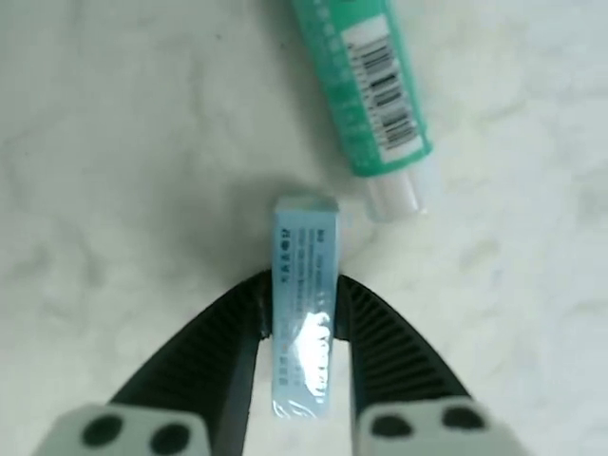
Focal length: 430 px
the blue eraser est. width (cm): 1.7
the blue eraser measured length (cm): 6.5
direct distance the blue eraser at (304, 237)–the glue stick at (366, 85) (cm): 4.1
the blue eraser camera range (cm): 11.3
the worktop range from camera (cm): 11.0
